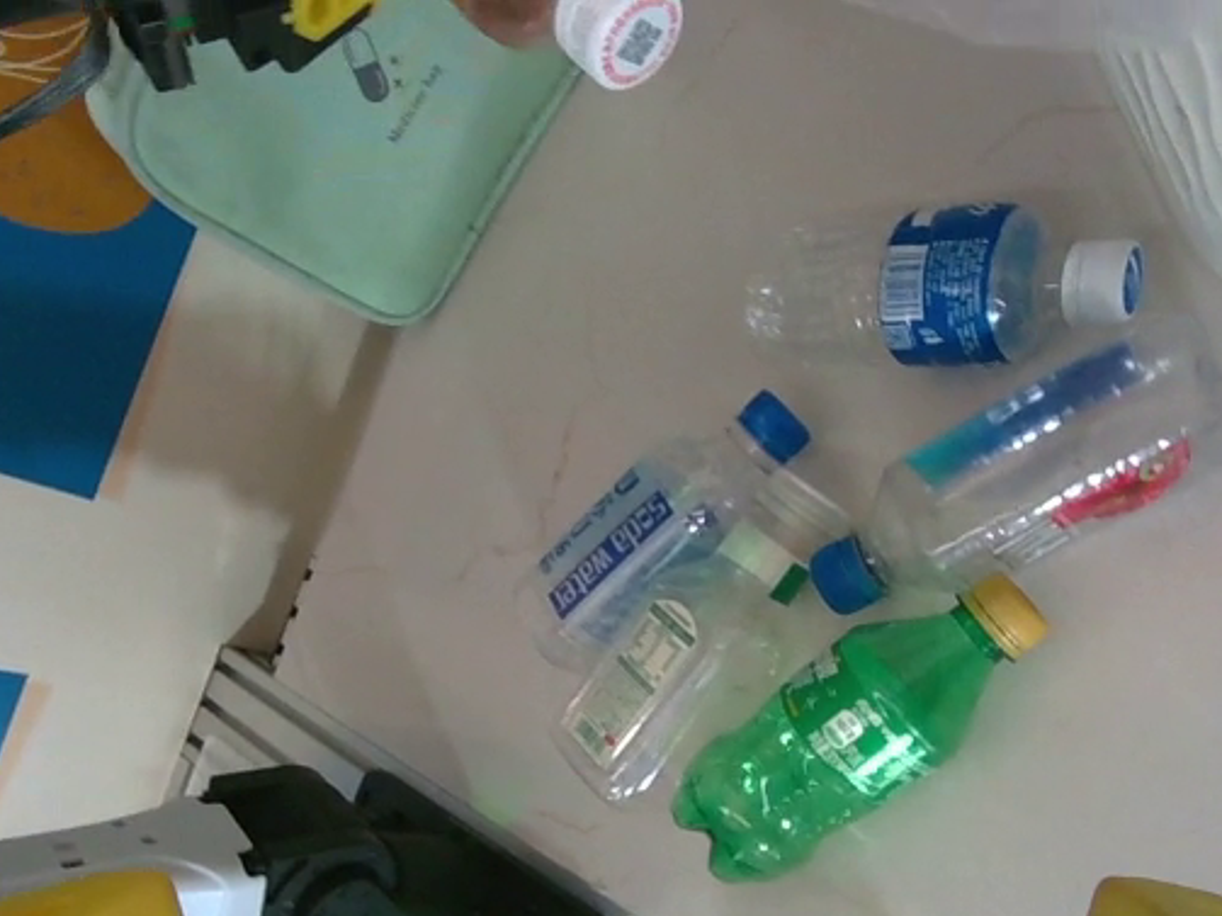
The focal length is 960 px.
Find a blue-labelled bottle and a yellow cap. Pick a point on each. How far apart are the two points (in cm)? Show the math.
Blue-labelled bottle: at (960, 283), depth ~ 36.3 cm
Yellow cap: at (994, 603), depth ~ 34.4 cm
Difference across the image ~ 12.2 cm
Depth difference = 36.3 - 34.4 = 1.9 cm
Distance = sqrt(difference across the image**2 + depth difference**2) = sqrt(12.2**2 + 1.9**2) = 12.3 cm
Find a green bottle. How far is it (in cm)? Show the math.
Location: (870, 715)
Edge pixels: (707, 830), (1029, 603)
Size in pixels = sqrt((1029 - 707)**2 + (830 - 603)**2) = 394 px
Actual size ~ 14.9 cm
Distance = focal length * actual size / size in pixels = 960 * 14.9 / 394 = 36.3 cm
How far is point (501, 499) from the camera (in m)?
0.58
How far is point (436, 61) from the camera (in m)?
0.56
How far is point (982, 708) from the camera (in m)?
0.38
